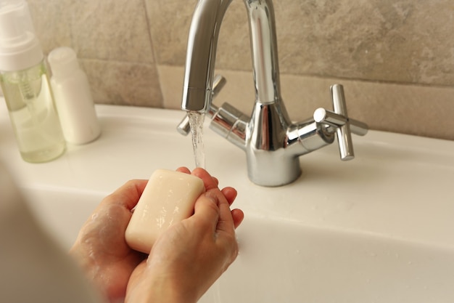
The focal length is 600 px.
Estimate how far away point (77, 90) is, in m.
0.820
